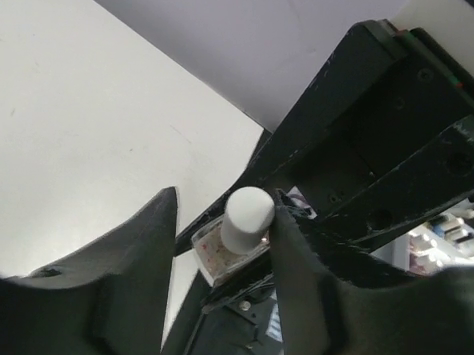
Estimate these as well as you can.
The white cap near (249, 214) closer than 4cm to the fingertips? yep
